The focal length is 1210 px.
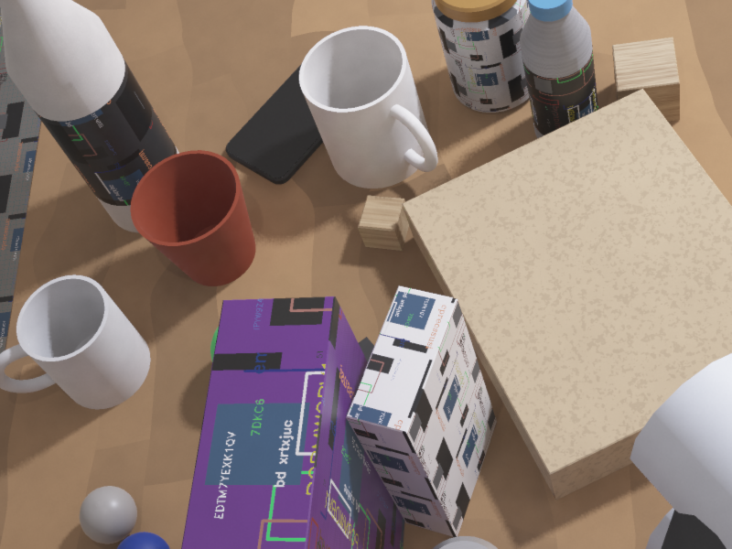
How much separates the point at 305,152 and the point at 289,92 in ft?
0.22

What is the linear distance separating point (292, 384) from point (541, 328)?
0.24m

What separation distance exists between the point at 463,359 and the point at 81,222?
1.387 feet

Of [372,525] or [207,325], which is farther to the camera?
[207,325]

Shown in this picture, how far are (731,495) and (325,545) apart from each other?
0.746 feet

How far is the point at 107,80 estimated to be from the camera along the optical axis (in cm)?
86.5

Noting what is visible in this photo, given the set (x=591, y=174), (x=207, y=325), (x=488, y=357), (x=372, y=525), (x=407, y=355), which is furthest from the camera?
(x=207, y=325)

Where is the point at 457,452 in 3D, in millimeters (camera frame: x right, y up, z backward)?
(58, -112, -764)

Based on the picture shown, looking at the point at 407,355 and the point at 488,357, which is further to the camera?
the point at 488,357

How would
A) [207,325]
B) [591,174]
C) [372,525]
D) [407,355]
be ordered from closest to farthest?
[407,355]
[372,525]
[591,174]
[207,325]

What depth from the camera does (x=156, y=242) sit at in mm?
886

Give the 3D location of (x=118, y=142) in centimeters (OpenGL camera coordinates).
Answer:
(-18.5, 9.9, -90.4)

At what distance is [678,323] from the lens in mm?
799

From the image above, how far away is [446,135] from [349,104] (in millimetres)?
84

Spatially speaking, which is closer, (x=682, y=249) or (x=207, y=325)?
(x=682, y=249)

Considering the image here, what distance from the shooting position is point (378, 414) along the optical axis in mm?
669

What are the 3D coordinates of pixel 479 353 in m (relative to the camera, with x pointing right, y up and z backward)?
(0.079, -0.055, -0.846)

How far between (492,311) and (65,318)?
0.33 m

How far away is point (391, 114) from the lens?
89.9cm

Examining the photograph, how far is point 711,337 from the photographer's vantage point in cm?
78.9

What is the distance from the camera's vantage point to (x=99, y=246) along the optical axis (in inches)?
39.42

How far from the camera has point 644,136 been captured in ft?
2.89

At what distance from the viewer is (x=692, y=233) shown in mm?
831
